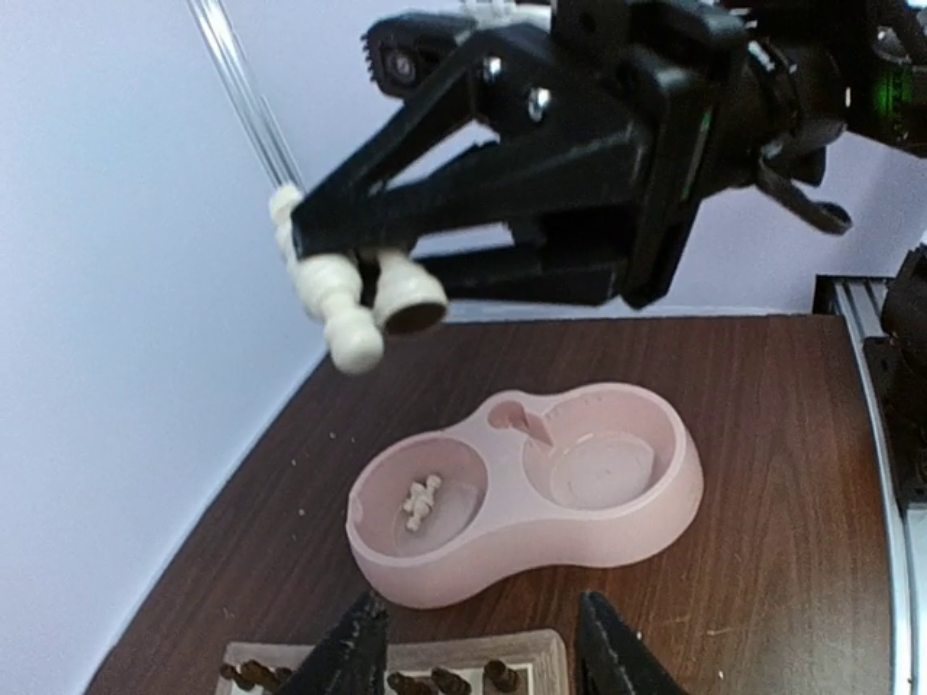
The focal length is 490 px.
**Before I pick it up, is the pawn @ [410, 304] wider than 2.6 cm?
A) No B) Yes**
A

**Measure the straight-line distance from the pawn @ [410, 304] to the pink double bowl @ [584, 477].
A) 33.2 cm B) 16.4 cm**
A

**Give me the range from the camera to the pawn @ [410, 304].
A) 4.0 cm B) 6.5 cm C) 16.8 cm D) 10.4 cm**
D

